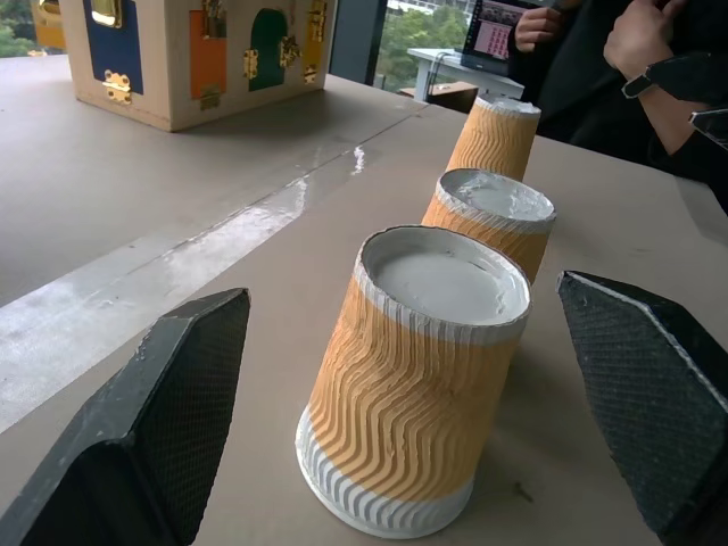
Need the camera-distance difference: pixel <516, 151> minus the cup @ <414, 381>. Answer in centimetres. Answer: 22.8 centimeters
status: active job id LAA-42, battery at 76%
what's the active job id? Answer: the active job id is LAA-42.
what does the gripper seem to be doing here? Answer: reaching to grasp the nearest cup
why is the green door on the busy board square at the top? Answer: the green door actually has a rounded, arched top.
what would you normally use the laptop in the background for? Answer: computer work or browsing
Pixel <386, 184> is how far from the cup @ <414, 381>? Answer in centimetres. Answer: 29.5 centimeters
